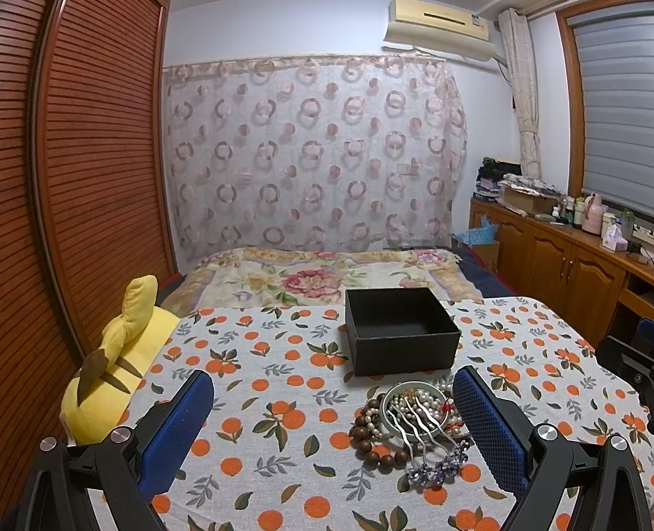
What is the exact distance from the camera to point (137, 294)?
1.696 ft

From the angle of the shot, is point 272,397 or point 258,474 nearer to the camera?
point 258,474

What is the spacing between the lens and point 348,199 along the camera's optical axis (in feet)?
7.228

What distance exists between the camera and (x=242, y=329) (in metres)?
0.438

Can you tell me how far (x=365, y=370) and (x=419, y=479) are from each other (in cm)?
15.1

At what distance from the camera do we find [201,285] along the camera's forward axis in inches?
44.46

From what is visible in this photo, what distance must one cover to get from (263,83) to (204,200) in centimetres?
98.3

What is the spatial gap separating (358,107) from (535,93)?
141.8cm

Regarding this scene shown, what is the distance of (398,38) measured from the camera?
1.725 m

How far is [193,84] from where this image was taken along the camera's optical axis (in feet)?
5.869

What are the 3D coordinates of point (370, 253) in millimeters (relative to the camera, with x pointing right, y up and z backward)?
(227, 62, -1555)

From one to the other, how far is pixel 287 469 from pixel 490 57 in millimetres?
2821

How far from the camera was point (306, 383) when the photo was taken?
1.081 feet

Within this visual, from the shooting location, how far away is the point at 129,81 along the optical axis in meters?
0.778

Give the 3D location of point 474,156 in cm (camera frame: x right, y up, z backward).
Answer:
(120.5, 92.3, -212.6)

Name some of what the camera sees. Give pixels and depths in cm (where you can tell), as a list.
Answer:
- wavy metal hairpins (419, 430): 24.4 cm
- orange-print tablecloth (286, 442): 24.8 cm
- silver bangle (390, 420)
- wooden bead bracelet (376, 442)
- open black box (400, 331)

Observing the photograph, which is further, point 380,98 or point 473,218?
point 473,218

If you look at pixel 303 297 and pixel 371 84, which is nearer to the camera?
pixel 303 297
